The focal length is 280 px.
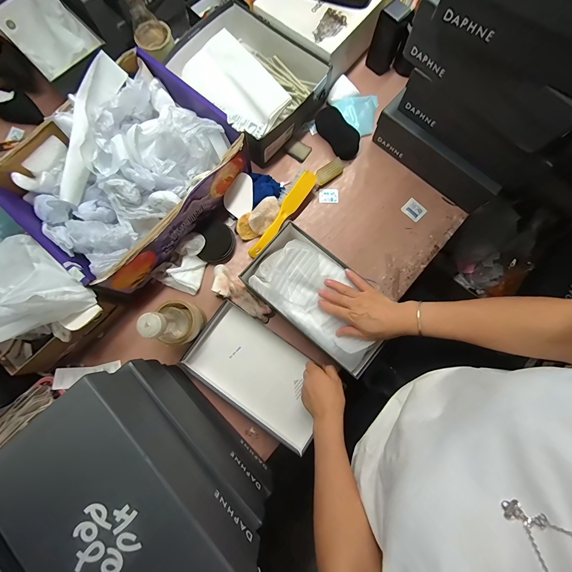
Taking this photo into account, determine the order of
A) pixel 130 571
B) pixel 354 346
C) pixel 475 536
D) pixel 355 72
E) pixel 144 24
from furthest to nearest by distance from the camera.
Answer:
pixel 355 72 > pixel 144 24 > pixel 354 346 > pixel 130 571 > pixel 475 536

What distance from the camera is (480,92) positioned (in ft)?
1.479

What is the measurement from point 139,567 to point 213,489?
0.332 ft

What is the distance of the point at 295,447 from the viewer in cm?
55.6

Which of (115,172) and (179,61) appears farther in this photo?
(179,61)

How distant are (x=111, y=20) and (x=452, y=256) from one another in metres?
1.143

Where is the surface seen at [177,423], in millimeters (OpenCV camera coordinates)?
(-159, 201, 407)

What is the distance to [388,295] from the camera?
2.042ft

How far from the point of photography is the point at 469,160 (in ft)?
1.946

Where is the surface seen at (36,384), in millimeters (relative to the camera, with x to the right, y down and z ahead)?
(-479, 189, 536)

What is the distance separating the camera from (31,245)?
19.52 inches

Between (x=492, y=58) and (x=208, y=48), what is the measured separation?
60.2 centimetres

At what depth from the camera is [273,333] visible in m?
0.601

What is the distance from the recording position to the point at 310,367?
53.4 centimetres

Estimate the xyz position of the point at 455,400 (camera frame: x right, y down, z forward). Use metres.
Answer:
(0.178, 0.120, 0.293)

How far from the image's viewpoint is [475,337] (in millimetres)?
394

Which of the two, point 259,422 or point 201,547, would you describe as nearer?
point 201,547

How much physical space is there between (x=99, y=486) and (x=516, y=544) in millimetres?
379

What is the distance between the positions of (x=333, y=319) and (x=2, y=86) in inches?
38.68

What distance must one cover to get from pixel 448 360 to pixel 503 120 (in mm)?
407

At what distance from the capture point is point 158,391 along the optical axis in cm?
42.7

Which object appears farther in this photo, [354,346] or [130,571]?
[354,346]

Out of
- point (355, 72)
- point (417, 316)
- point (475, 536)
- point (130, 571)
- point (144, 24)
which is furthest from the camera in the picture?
point (355, 72)
